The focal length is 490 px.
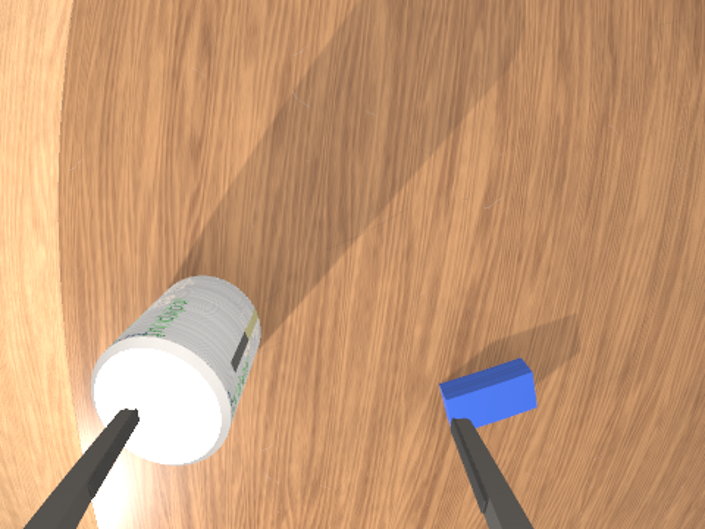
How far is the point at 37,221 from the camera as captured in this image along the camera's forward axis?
111.4cm

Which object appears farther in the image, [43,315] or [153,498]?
[43,315]

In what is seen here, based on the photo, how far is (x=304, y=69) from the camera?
0.278 metres

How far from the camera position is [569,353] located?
0.334 meters

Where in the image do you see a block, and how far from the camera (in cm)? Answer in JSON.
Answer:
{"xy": [491, 394], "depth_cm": 31.3}

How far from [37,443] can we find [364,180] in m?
1.583

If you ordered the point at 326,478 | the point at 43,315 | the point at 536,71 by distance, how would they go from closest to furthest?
1. the point at 536,71
2. the point at 326,478
3. the point at 43,315

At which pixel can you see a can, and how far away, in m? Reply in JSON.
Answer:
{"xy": [181, 371], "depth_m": 0.206}

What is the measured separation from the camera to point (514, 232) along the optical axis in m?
0.309

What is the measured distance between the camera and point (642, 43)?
277mm

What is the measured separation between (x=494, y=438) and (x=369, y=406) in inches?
4.11

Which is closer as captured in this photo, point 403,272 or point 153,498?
point 403,272

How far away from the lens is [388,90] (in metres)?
0.283

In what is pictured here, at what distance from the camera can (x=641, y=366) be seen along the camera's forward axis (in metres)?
0.341

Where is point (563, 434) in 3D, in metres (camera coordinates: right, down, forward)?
(0.172, 0.137, 0.353)

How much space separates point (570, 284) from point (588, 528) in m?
0.262

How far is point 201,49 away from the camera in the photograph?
27.2cm

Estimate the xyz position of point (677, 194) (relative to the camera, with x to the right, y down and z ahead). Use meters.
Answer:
(0.245, -0.052, 0.306)

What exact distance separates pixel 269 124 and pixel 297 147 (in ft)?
0.075
